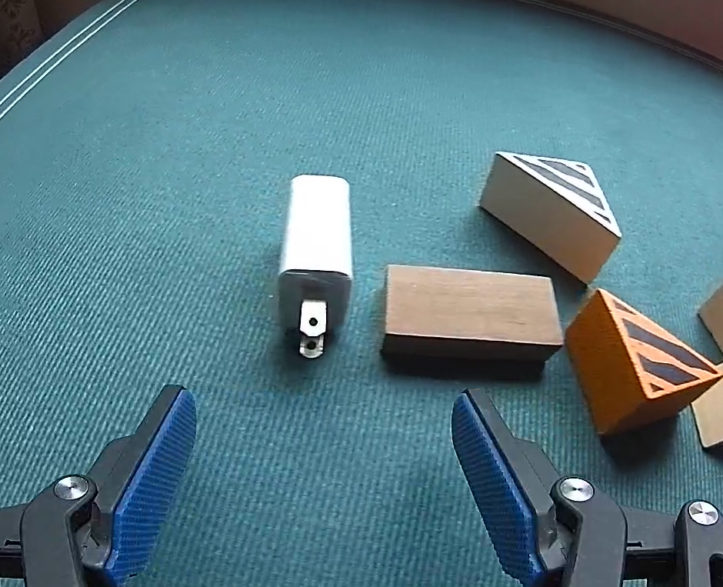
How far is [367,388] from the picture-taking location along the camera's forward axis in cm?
14.8

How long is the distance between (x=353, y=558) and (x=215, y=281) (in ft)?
0.347

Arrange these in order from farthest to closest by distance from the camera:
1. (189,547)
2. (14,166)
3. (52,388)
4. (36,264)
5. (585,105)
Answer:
(585,105)
(14,166)
(36,264)
(52,388)
(189,547)

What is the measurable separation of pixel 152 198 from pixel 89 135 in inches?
2.94

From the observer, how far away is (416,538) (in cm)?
12.1

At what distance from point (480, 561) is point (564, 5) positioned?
0.506 meters

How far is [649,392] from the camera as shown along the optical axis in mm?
119

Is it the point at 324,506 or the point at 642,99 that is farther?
the point at 642,99

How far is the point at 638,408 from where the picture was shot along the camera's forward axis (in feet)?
0.404

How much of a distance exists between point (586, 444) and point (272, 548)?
10.4cm

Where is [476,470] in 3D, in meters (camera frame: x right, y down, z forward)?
(0.027, 0.041, 0.102)

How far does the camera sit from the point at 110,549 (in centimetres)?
6.2

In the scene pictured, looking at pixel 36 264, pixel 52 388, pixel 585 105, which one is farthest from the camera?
pixel 585 105

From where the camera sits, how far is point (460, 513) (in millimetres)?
126

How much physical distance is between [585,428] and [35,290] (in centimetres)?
21.0

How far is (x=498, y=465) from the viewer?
89 millimetres

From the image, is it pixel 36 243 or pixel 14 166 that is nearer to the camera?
pixel 36 243

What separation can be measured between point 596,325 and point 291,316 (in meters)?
0.099

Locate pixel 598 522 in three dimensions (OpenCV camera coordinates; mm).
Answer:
(42, 40, 69)

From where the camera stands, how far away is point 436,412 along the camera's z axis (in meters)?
0.144

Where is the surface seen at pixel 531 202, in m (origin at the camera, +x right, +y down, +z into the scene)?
(0.069, -0.035, 0.179)

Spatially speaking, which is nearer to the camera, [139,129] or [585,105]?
[139,129]

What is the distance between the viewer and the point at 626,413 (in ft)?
0.420
